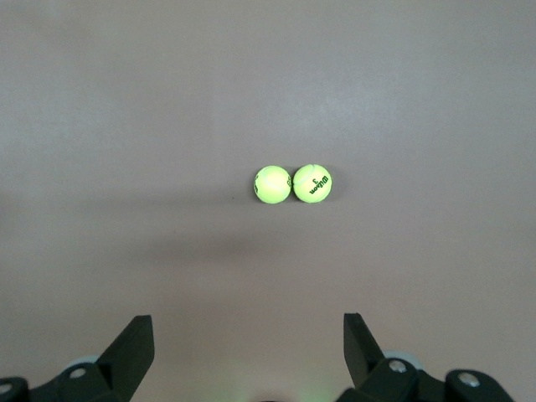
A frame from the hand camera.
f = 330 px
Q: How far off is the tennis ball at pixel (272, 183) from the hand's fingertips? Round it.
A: That's about 40 cm.
